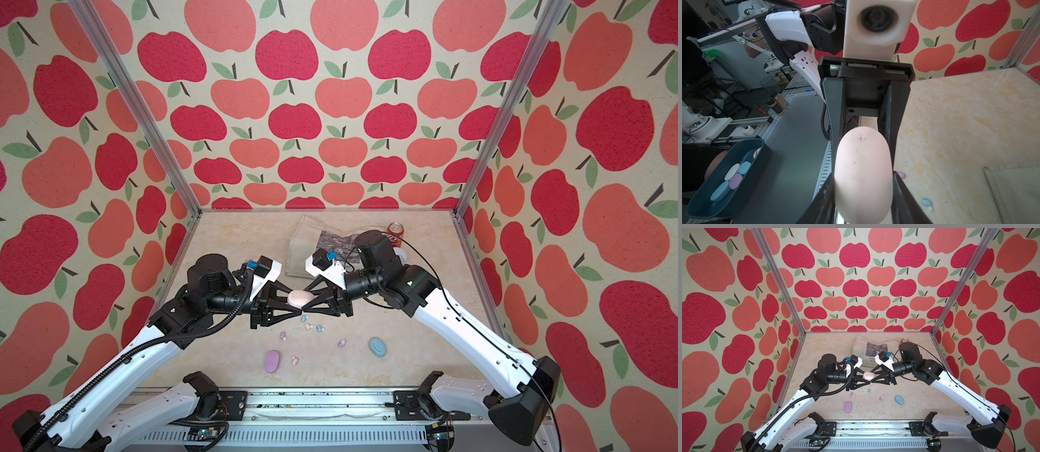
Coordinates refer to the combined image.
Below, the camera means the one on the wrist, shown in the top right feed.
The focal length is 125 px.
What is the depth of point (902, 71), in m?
0.129
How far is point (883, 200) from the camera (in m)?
0.073
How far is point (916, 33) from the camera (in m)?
0.555
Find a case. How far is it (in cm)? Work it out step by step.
Location: (863, 170)
Edge pixels: (834, 176), (892, 174)
Span in pixels = √((892 − 834)² + (176 − 174)²) = 58 px
Real span ≈ 3.8 cm
Depth = focal length × real span / span in pixels = 125 × 3.8 / 58 = 8.2 cm
